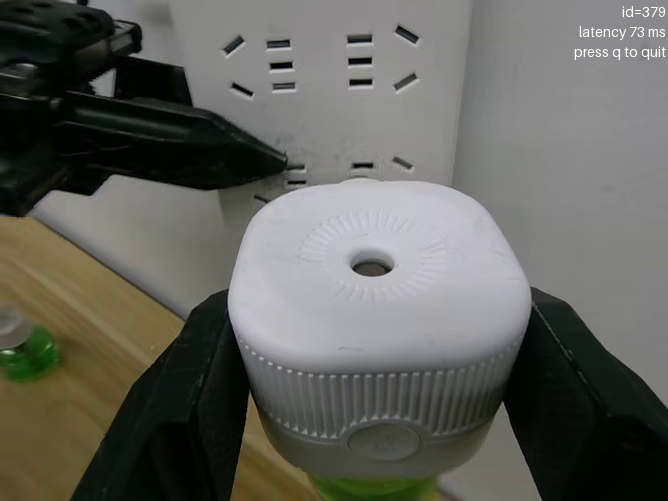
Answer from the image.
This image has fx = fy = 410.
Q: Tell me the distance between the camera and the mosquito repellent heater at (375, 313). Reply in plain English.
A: I'd say 6.9 centimetres.
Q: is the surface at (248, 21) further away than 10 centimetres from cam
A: yes
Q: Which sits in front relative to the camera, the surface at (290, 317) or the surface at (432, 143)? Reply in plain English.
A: The surface at (290, 317) is in front.
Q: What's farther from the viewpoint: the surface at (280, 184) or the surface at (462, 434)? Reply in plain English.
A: The farther one is the surface at (280, 184).
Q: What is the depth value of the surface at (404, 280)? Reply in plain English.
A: It's 7.6 centimetres away.
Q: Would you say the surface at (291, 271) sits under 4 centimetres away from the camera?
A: no
